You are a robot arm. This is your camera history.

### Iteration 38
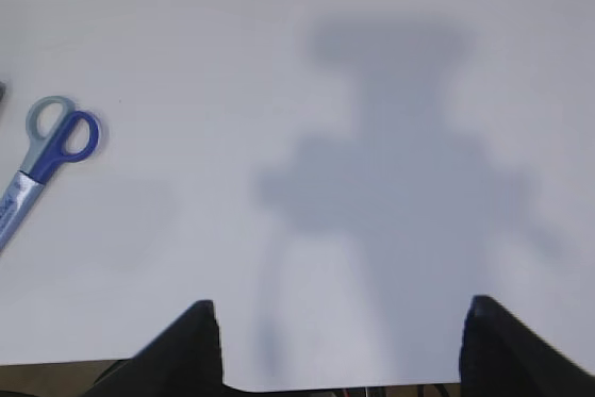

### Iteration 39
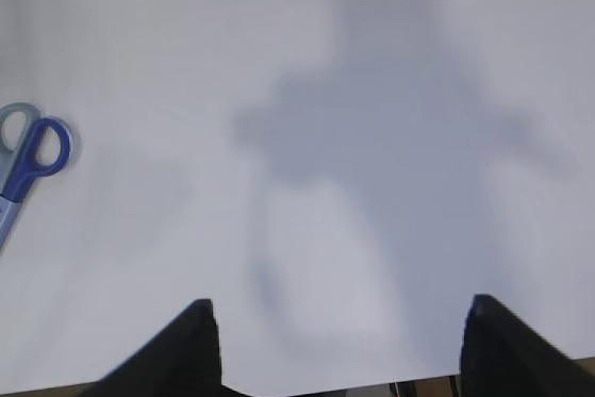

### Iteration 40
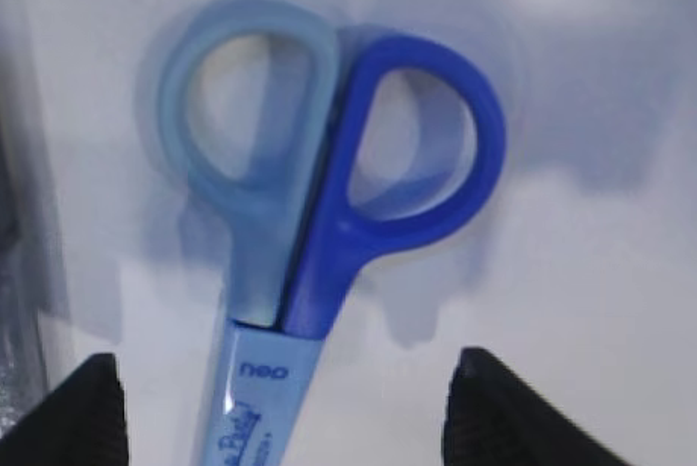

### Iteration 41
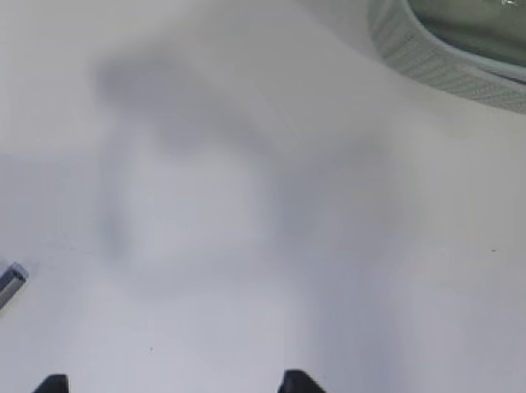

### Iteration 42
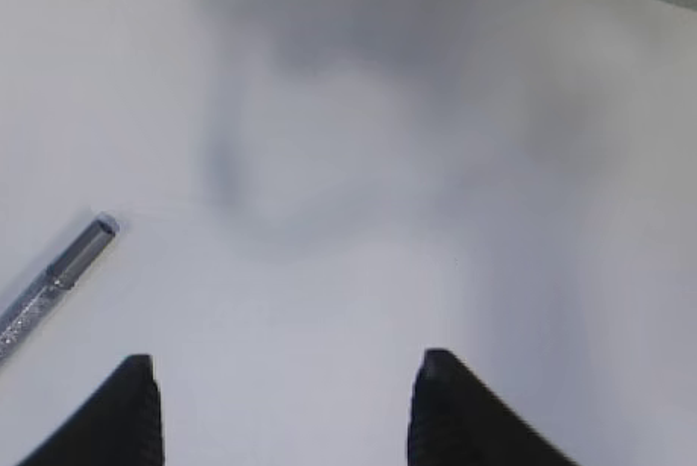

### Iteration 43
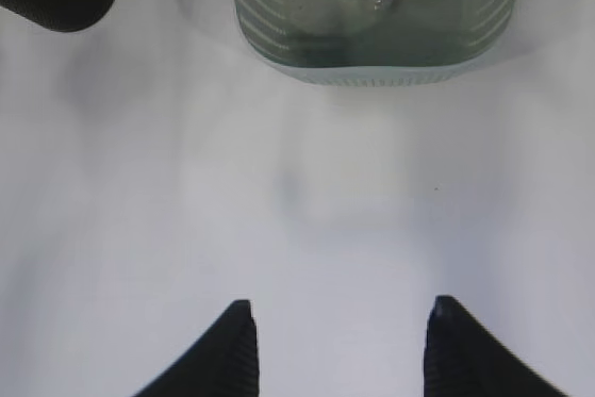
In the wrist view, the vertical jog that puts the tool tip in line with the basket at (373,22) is 1.4 inches up.
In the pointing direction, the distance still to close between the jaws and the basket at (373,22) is 11.1 inches.
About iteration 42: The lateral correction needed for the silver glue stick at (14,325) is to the left.
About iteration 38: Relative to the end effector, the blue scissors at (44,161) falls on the left.
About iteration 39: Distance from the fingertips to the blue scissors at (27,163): 10.7 inches.
